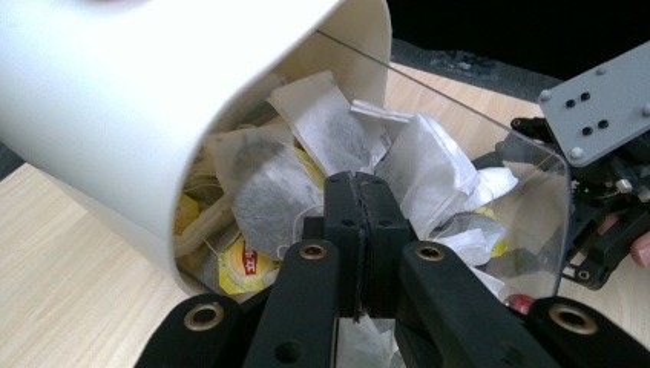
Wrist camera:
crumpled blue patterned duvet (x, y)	Not visible.
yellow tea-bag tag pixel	(244, 266)
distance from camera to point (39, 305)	0.272 m.
